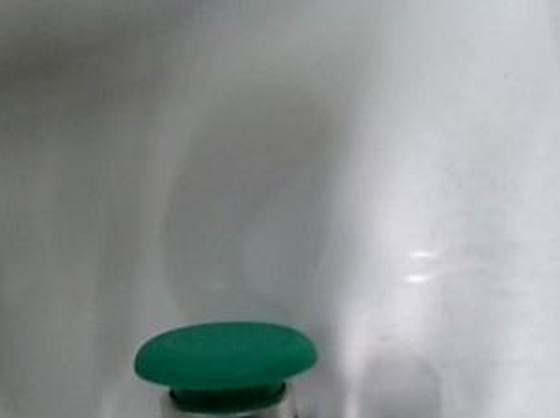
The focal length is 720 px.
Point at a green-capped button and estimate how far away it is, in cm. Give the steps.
Pixel: (214, 363)
Edge pixels: (134, 365), (311, 365)
Size in pixels = 311 - 134 = 177 px
Physical size: about 3.7 cm
Depth = focal length * physical size / size in pixels = 720 * 3.7 / 177 = 15.1 cm
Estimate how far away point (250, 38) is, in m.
0.175
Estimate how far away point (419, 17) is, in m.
0.175
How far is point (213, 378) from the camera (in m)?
0.147
